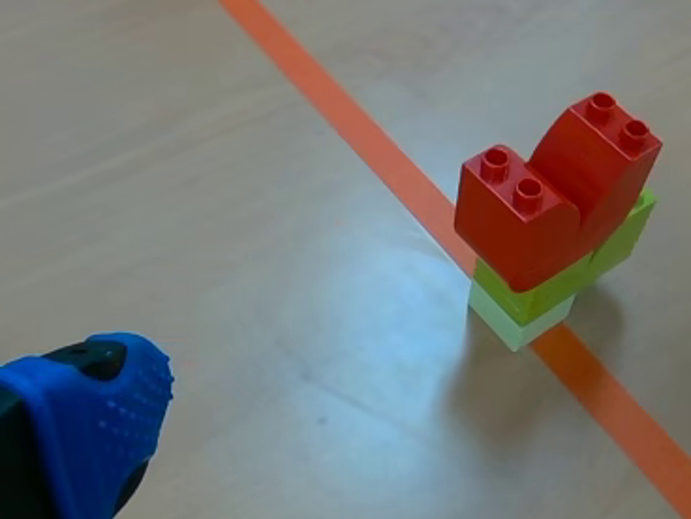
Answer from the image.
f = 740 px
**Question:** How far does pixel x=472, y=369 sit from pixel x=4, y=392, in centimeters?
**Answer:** 23.7

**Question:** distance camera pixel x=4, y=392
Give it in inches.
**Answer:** 3.3

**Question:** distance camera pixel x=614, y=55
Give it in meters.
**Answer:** 0.403

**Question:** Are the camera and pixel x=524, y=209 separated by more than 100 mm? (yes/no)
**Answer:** yes

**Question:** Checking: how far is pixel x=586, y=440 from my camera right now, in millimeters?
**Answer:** 280

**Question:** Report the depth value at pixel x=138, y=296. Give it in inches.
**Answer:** 13.0

